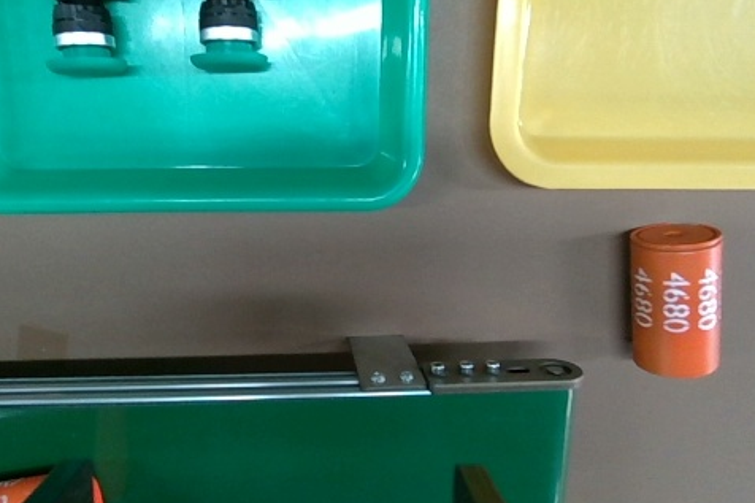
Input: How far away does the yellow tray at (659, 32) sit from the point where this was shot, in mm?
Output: Roughly 330 mm.
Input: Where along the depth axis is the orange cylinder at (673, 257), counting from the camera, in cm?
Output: Roughly 33.0 cm.
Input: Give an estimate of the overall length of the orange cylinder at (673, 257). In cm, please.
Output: Roughly 8.7 cm.
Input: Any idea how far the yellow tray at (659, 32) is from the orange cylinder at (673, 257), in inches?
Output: Roughly 4.8 in.
